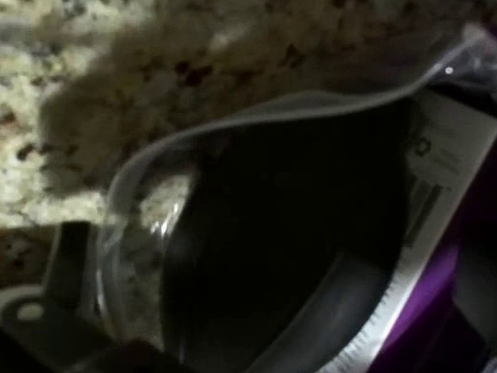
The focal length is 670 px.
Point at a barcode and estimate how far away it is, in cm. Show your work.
Pixel: (425, 191)
Edge pixels: (406, 246), (428, 181)
Size in pixels = sqrt((428 - 406)^2 + (246 - 181)^2) = 69 px
True size: about 1.6 cm
Depth = focal length * true size / size in pixels = 670 * 1.6 / 69 = 15.5 cm
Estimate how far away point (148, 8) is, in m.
0.167
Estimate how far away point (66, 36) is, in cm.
16.4
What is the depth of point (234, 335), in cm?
16.8
